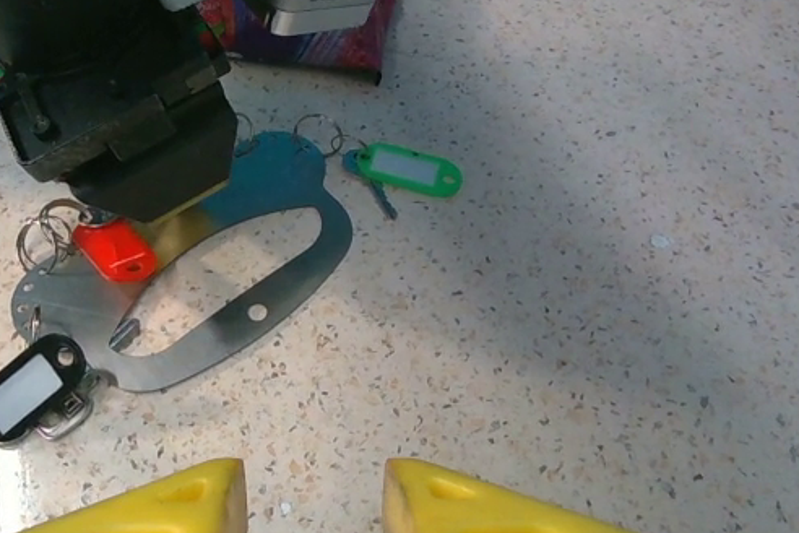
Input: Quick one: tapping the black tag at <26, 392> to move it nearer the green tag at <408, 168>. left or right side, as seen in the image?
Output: Left.
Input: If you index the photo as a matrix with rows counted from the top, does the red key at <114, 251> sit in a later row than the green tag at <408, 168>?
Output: Yes.
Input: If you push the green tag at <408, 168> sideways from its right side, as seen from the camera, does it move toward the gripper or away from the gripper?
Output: Toward the gripper.
